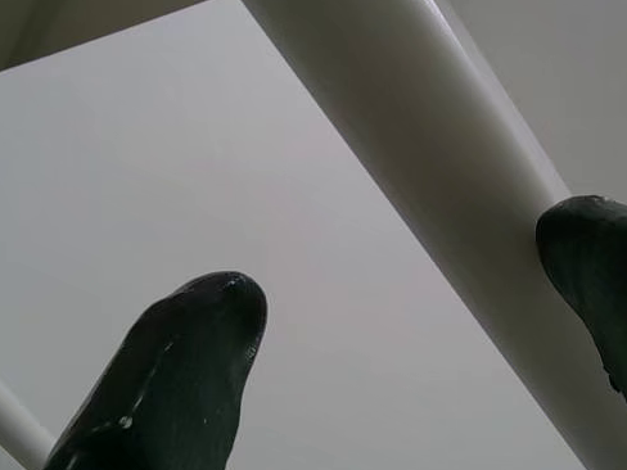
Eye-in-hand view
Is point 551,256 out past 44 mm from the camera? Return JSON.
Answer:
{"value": true}
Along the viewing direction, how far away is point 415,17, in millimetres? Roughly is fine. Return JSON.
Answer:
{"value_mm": 88}
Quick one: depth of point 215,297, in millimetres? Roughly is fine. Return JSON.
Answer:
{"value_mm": 84}
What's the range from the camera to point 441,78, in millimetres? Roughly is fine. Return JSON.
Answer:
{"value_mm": 91}
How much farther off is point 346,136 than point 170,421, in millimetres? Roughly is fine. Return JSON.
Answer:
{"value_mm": 29}
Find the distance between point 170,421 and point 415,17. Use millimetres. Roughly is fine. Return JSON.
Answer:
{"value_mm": 74}
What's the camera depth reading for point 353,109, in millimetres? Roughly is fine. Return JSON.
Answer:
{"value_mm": 94}
